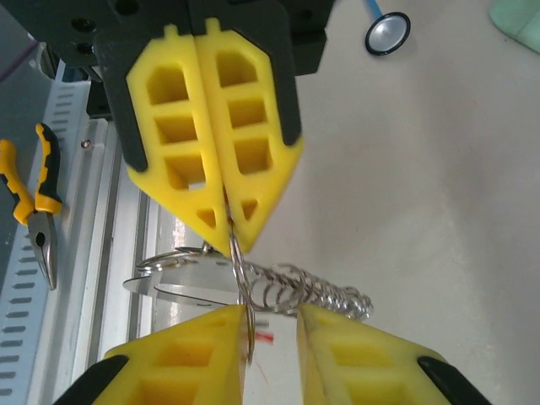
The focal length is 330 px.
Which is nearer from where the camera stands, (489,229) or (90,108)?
(489,229)

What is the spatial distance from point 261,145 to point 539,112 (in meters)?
0.33

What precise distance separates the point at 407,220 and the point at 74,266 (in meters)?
0.28

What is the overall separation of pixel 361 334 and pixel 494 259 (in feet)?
0.79

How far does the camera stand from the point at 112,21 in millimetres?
99

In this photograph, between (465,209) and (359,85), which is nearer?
(465,209)

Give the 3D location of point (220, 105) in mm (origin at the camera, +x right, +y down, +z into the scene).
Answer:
(-13, -27, 91)

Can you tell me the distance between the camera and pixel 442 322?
241 millimetres

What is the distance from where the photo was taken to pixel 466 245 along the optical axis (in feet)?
0.86

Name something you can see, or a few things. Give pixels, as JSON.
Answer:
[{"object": "silver blade", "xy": [173, 289]}, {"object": "ring", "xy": [240, 269]}, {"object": "silvery coil chain", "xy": [316, 290]}]

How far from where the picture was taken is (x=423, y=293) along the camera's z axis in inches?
9.83

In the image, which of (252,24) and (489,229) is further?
(489,229)

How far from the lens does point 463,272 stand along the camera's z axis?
25.4cm

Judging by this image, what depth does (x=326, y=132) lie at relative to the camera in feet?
1.02

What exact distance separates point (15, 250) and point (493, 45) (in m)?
0.49

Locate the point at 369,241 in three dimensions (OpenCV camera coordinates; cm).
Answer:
(8.2, 3.2, 26.7)

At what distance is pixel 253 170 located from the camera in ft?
0.34

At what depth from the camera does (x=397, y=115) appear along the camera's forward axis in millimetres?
312
